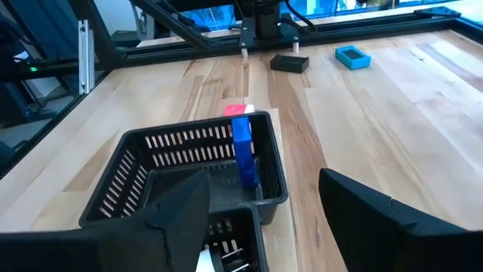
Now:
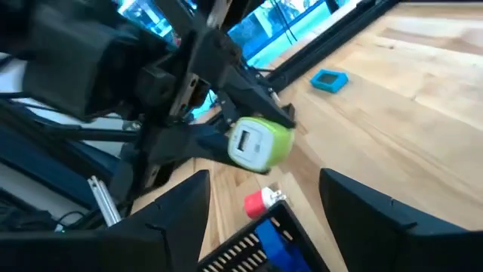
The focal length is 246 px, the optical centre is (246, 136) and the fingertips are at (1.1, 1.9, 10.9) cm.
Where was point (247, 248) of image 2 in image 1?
[212, 138]
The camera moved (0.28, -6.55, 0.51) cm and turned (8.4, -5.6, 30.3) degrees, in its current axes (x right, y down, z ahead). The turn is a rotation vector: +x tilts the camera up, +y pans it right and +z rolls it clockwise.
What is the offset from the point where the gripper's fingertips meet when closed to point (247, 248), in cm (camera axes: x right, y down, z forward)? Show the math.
In image 1: (212, 138)
Lens distortion: small
Corrected for the turn = (212, 138) rotated by (-8.4, 5.6, -30.3) degrees = (250, 183)
Shift in y = 183 − 248 = -65 px
Pixels from centre = 183 − 136 = 47 px
Depth = (focal length × move down − pixels from centre × move ahead) / shift = (246 × (-6.55) − 47 × 0.51) / (-65) = (-1611.3 − 23.97) / (-65) = -1635.27 / (-65) = 25.2 cm
Right of the camera ≈ 0.2 cm
Down from the camera ≈ 11.6 cm
From the fingertips = (right, down, depth) − fingertips = (0.2, 11.6, 25.2) − (1.1, 1.9, 10.9) = (-0.9, 9.7, 14.3) cm
Would the fingertips close on that exact spot? no
